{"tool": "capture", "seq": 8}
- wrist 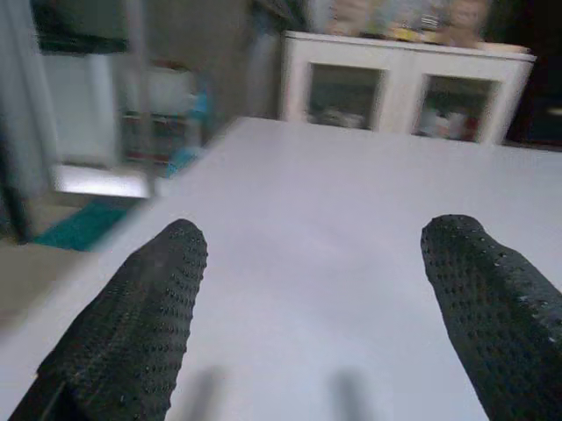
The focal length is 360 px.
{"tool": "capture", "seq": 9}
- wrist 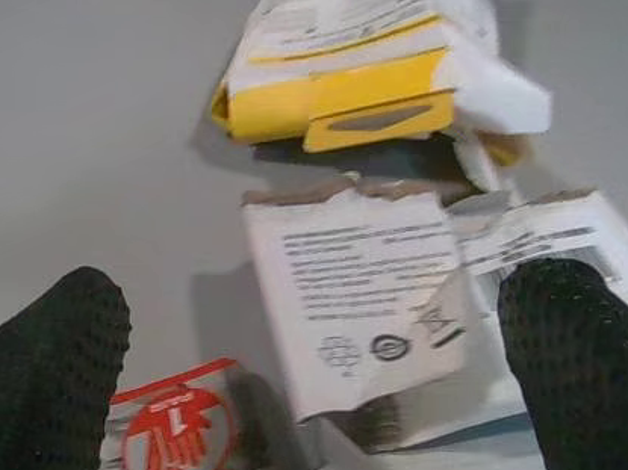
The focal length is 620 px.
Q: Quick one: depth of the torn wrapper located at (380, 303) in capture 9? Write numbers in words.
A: one hundred forty-four millimetres
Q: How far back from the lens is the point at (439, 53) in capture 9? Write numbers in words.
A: one hundred ninety-five millimetres
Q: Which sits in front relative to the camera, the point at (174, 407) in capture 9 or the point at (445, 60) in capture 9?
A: the point at (174, 407) in capture 9
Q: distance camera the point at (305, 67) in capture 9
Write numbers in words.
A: two hundred eighteen millimetres
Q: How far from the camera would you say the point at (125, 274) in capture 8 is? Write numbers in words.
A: seventy-two millimetres
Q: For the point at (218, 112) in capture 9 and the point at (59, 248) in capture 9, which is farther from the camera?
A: the point at (218, 112) in capture 9
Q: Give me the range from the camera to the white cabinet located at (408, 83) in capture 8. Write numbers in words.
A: nine hundred ninety millimetres
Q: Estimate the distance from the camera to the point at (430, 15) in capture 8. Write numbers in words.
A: one thousand one hundred thirty-seven millimetres
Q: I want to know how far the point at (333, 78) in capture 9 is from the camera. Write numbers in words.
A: two hundred nine millimetres
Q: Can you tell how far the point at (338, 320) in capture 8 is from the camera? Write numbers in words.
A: two hundred thirty-five millimetres
